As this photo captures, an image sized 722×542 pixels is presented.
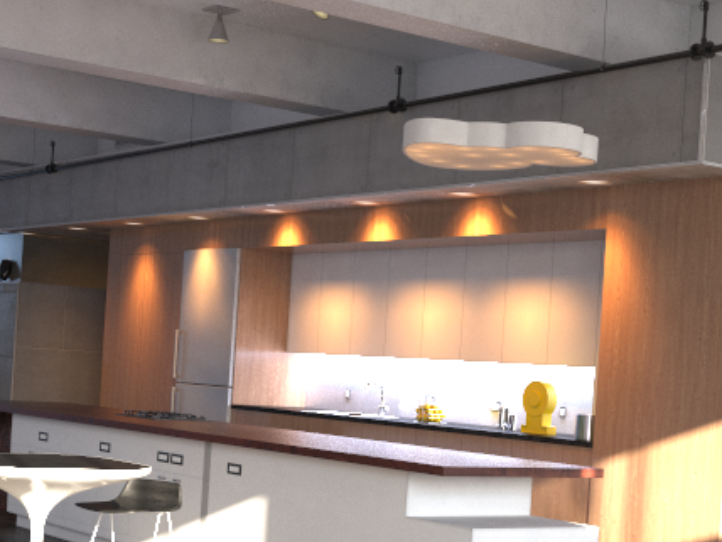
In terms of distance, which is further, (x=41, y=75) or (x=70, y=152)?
(x=70, y=152)

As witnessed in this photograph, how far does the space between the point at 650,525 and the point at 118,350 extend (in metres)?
7.27

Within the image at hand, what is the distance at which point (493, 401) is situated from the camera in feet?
38.3

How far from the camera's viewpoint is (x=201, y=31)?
36.9ft

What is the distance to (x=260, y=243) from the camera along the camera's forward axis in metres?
13.1

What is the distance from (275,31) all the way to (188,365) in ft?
11.9

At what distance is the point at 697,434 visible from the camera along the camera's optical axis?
9.00 m

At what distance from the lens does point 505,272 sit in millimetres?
11354

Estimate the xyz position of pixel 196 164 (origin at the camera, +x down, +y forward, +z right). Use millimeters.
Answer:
(-924, 13155, -1443)

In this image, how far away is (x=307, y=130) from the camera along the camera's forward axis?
11.8 m

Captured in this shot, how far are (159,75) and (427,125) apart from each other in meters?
3.54

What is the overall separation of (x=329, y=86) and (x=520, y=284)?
7.35ft

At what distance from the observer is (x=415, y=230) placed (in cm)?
1139

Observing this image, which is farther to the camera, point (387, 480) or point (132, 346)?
point (132, 346)

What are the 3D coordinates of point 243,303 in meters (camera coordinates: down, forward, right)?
(0.29, 13.36, -1.05)

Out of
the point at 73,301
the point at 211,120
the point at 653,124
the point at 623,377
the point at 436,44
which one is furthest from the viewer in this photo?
the point at 73,301

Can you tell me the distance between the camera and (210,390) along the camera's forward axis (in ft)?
44.2

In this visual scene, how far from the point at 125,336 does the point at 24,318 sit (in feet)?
5.38

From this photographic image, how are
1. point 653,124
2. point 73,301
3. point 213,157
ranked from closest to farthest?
point 653,124
point 213,157
point 73,301

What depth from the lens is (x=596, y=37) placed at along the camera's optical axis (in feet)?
31.5

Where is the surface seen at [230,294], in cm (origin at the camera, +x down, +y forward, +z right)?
(21, 1337, -117)

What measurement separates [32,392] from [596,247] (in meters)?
7.68
